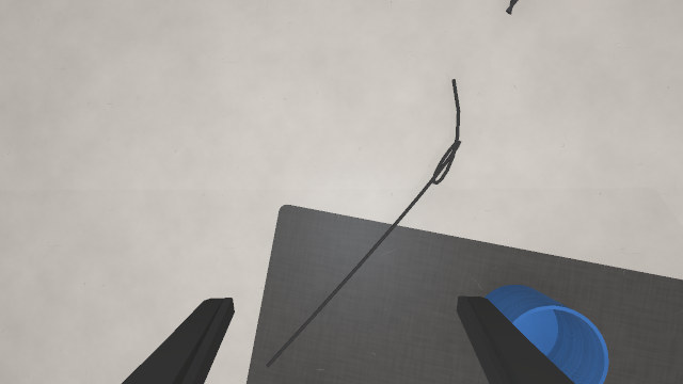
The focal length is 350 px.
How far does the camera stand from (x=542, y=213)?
1.188 ft

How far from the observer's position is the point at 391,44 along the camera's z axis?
38.2 centimetres

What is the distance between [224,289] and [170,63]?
26.5 centimetres

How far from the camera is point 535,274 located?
14.13 inches

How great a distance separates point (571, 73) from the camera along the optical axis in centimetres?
36.4

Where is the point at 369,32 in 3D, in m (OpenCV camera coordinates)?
(0.031, -0.174, 0.385)

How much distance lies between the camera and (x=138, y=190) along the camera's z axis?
0.403 m

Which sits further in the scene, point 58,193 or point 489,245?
point 58,193

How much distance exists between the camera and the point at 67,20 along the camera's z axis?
0.419 meters

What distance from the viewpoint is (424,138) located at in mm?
376

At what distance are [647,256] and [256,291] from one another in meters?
0.402

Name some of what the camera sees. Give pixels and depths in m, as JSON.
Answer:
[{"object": "mug", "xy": [555, 332], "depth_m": 0.352}]

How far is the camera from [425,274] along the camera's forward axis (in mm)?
369

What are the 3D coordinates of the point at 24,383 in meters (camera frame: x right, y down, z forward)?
(-0.368, 0.222, 0.408)

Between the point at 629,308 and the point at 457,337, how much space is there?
170 millimetres

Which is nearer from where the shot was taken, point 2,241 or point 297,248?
point 297,248

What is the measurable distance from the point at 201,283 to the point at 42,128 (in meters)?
0.267

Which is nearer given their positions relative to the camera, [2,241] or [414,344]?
[414,344]
